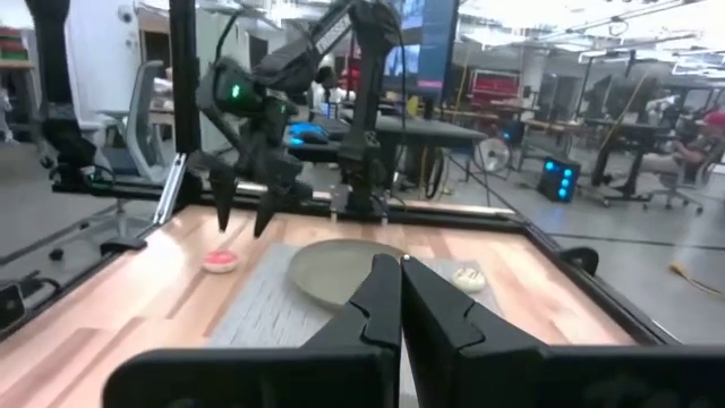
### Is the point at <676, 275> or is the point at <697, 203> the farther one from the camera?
the point at <697, 203>

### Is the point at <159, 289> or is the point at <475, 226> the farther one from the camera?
the point at <475, 226>

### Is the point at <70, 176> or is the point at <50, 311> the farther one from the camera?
the point at <70, 176>

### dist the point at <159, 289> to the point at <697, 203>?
around 5756 millimeters

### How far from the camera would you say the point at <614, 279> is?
around 2697 millimeters

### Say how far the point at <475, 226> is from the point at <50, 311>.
around 720 millimeters

